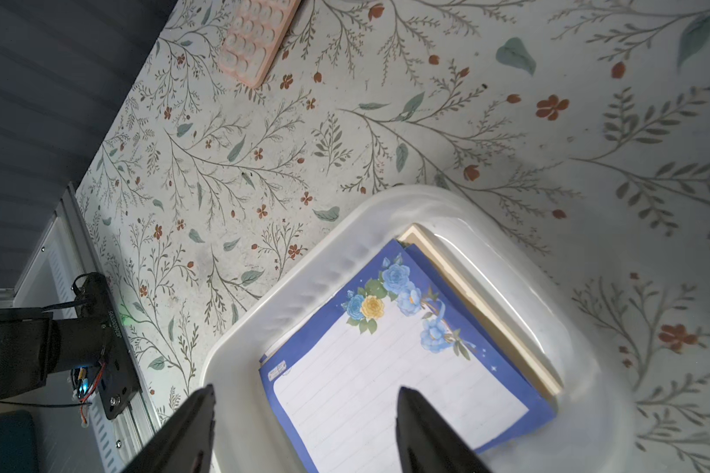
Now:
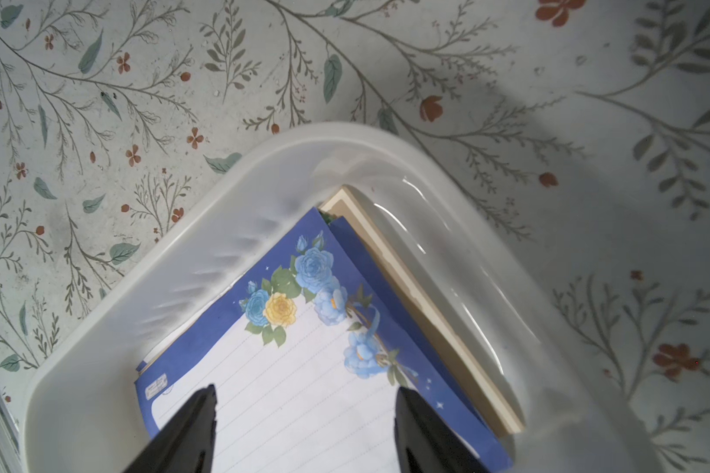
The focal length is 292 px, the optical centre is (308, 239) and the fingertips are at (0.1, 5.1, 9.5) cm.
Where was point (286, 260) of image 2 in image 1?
[375, 274]
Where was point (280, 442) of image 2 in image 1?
[372, 409]
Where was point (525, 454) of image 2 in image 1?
[565, 408]
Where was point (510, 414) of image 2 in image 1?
[550, 379]
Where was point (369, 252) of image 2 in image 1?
[435, 267]
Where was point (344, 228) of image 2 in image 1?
[415, 251]
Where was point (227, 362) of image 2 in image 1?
[332, 348]
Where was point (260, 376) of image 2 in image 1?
[358, 357]
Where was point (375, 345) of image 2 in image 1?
[442, 327]
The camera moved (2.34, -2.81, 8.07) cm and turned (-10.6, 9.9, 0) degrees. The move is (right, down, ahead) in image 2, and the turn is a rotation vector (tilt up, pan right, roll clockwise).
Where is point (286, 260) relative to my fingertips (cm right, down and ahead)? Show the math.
Match in image 1: (375, 274)
Lens distortion: small
Corrected for the turn = (375, 274) rotated by (10.6, -9.9, 0) degrees = (323, 219)
Shift in y = 219 - 260 = -41 px
Pixels from centre = 219 - 239 = -20 px
Depth = (focal length · move down - pixels from centre · move ahead) / shift = (292 · (-2.81) - (-20) · 8.07) / (-41) = (-820.52 - (-161.4)) / (-41) = -659.12 / (-41) = 16.1 cm
Right of the camera = (x - centre x) · depth / focal length = (286 - 308) · 16.1 / 292 = -1.2 cm
Down from the camera = (y - centre y) · depth / focal length = (260 - 239) · 16.1 / 292 = 1.2 cm
From the fingertips = (right, down, depth) - fingertips = (-1.2, 1.2, 16.1) - (0.1, 5.1, 9.5) = (-1.3, -3.9, 6.6) cm
Is that point where the fingertips would close? no
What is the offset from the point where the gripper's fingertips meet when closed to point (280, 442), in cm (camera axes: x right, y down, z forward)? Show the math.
Match in image 1: (372, 409)
Lens distortion: small
Corrected for the turn = (372, 409) rotated by (10.6, -9.9, 0) degrees = (317, 340)
Shift in y = 340 - 442 = -102 px
Pixels from centre = 340 - 239 = 101 px
Depth = (focal length · move down - pixels from centre · move ahead) / shift = (292 · (-2.81) - 101 · 8.07) / (-102) = (-820.52 - 815.07) / (-102) = -1635.59 / (-102) = 16.0 cm
Right of the camera ≈ -1.6 cm
Down from the camera ≈ 10.4 cm
From the fingertips = (right, down, depth) - fingertips = (-1.6, 10.4, 16.0) - (0.1, 5.1, 9.5) = (-1.7, 5.3, 6.5) cm
Is that point where the fingertips would close? no
